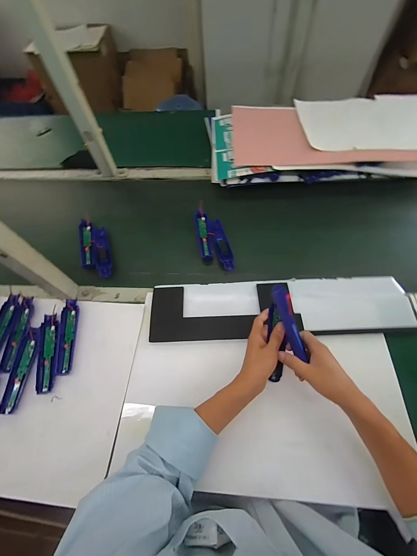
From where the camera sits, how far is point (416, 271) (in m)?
0.791

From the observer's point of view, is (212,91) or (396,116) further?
(212,91)

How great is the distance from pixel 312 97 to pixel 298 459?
2.236m

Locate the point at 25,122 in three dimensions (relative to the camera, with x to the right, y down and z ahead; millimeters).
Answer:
(-863, -730, 1105)

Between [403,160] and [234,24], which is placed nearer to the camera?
[403,160]

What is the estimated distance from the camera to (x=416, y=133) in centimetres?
78.0

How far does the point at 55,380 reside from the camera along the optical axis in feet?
1.601

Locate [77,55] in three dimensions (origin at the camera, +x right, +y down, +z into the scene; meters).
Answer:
(-0.934, -1.583, 1.671)

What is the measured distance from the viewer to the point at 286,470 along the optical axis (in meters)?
0.437

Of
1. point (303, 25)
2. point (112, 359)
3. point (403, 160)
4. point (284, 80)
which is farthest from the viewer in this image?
point (284, 80)

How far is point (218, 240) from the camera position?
647 millimetres

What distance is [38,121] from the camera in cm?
110.9

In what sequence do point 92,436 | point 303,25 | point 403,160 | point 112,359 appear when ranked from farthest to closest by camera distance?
point 303,25 → point 403,160 → point 112,359 → point 92,436

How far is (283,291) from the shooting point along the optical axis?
1.875 ft

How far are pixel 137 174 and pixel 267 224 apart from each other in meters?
0.519

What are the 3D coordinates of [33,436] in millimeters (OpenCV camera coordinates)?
(-331, 300, 445)

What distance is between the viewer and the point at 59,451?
17.22 inches

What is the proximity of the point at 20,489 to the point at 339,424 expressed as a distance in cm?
57.9

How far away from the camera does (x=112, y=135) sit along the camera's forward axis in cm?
94.0

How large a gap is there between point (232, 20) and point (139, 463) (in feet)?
7.615

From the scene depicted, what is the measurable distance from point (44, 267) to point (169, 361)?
32.9 centimetres

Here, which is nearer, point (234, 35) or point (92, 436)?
point (92, 436)

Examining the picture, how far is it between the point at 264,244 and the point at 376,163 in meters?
0.435
